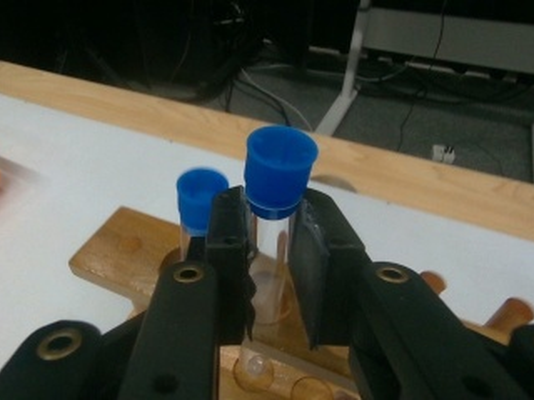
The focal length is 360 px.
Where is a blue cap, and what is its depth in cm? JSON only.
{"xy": [276, 197], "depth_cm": 7.8}
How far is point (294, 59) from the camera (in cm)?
161.8
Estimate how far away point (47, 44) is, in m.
1.410
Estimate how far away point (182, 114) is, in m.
0.424
